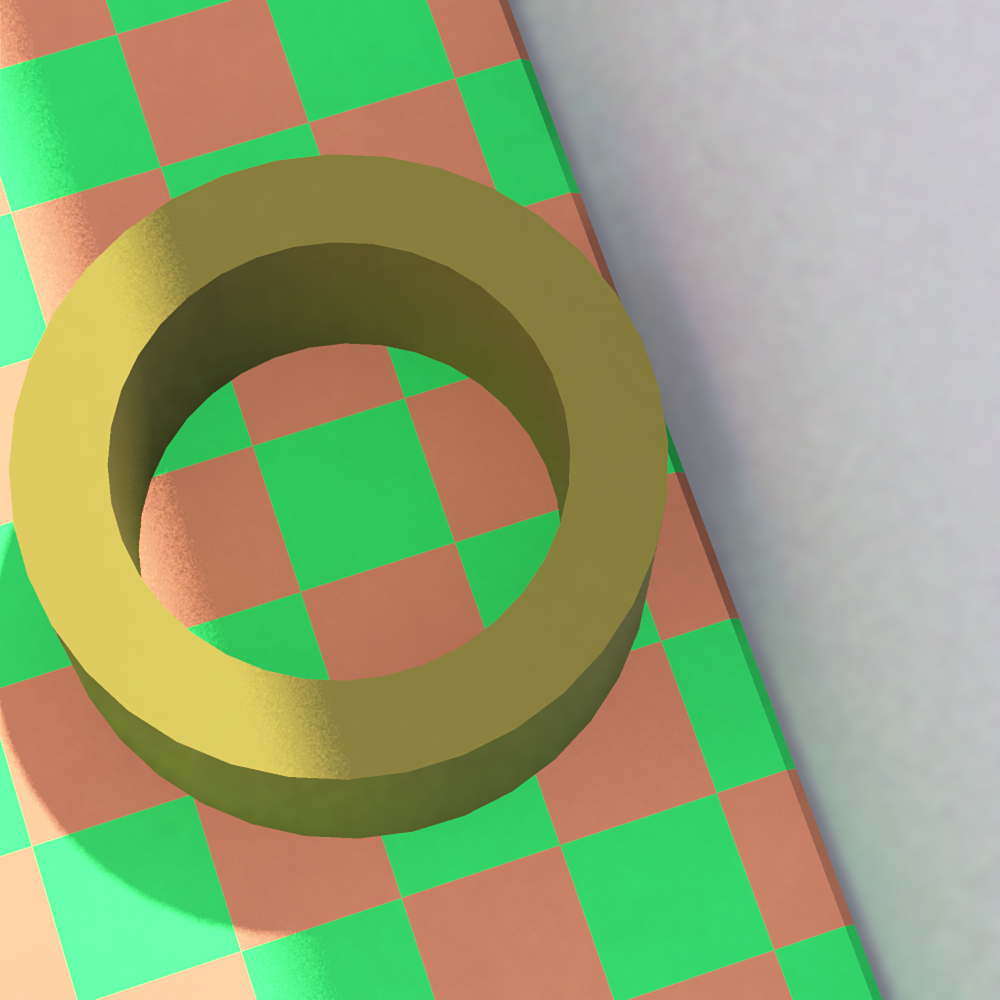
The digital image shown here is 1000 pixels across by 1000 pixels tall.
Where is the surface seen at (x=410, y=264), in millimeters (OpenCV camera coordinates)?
(-15, -40, 500)

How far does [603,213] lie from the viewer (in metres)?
0.546

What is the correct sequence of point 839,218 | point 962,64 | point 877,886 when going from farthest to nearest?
point 877,886 → point 839,218 → point 962,64

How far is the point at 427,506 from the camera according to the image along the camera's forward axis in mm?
532

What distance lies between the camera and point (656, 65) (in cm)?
45.8

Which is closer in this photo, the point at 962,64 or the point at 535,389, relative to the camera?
the point at 962,64

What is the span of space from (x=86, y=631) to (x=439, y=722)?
59mm

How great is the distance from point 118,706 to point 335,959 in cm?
6.4

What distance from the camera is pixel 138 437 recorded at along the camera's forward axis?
51.1 centimetres

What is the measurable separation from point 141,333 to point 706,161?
10.4 centimetres

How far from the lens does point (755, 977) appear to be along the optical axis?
1.662 ft

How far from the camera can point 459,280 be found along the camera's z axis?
19.57 inches

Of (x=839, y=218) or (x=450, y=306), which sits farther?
(x=450, y=306)

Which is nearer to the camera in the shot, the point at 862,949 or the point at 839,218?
the point at 839,218

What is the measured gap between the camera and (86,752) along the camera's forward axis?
51.7 cm

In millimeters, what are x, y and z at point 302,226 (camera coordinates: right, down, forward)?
(-33, -46, 496)

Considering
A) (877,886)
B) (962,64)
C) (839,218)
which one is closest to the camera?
(962,64)

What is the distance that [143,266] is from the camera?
49.4 centimetres

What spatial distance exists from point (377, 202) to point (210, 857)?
117 millimetres

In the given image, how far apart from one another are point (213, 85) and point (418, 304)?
0.235ft

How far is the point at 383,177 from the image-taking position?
1.638 feet

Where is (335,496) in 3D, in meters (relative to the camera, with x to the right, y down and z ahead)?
(-0.030, -0.001, 0.532)

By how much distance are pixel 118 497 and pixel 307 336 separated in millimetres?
56
